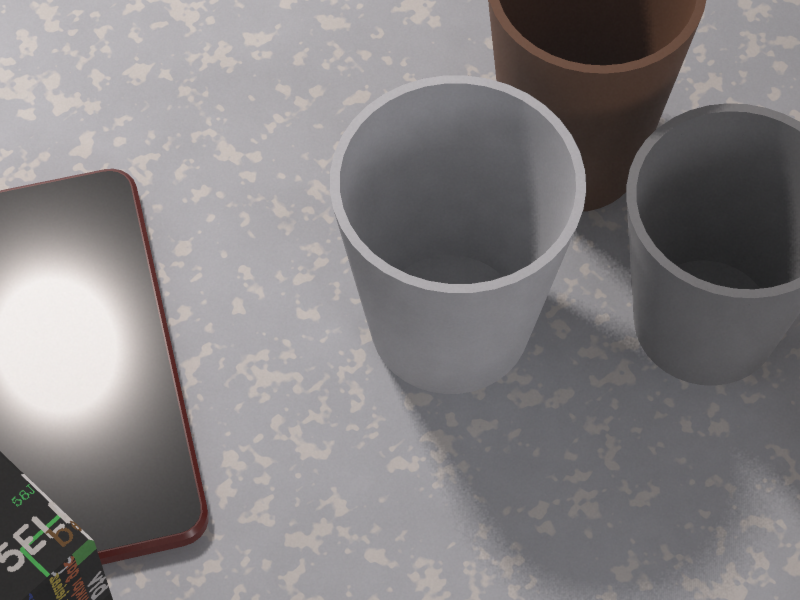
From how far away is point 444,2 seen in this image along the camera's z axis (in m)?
0.768

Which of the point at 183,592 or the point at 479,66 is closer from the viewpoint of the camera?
the point at 183,592

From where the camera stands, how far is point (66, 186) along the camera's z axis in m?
0.719

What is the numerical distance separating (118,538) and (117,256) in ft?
0.337

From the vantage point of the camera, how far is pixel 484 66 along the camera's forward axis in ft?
2.475

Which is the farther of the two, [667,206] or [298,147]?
[298,147]

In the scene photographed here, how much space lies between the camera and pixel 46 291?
2.295 feet

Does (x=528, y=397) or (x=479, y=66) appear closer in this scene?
(x=528, y=397)

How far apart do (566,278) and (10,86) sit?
0.694 feet

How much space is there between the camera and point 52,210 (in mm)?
715

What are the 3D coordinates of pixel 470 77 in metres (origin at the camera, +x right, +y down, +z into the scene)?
(0.022, -0.069, 0.643)

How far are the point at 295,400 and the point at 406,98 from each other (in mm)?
112

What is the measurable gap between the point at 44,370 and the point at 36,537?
0.667 feet

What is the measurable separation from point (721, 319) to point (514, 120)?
0.089 metres

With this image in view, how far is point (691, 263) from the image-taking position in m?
0.711

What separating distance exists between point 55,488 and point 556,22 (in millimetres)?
229

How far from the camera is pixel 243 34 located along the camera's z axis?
0.761 metres

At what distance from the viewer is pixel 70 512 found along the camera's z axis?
0.661 meters

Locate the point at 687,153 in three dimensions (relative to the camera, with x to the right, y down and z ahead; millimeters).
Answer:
(91, -46, 662)

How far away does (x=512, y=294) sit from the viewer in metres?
0.617

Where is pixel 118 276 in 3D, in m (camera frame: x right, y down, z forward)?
(-0.095, -0.008, 0.702)
